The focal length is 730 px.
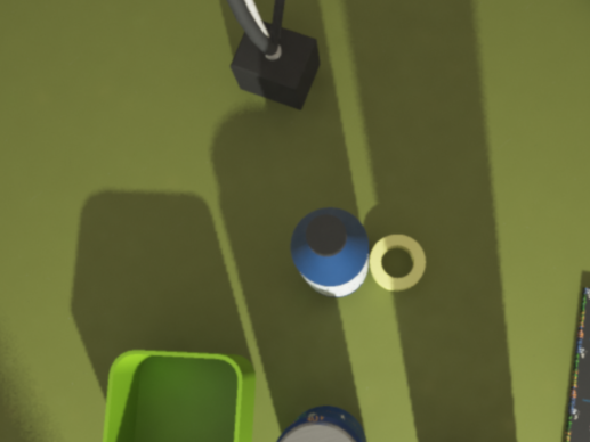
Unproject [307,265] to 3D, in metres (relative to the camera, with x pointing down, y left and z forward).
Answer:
(0.036, -0.010, 0.577)

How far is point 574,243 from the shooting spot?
70.5 centimetres

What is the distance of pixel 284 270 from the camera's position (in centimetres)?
72.6

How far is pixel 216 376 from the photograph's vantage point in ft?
2.330

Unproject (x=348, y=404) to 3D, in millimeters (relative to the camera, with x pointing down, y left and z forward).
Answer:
(176, -51, 697)

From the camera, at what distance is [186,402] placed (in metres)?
0.708

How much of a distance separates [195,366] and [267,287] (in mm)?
103

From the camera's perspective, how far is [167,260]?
739 mm

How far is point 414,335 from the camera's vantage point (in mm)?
703

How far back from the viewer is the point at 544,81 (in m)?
0.736

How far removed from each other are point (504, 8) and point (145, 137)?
1.295ft

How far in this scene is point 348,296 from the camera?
2.347 ft
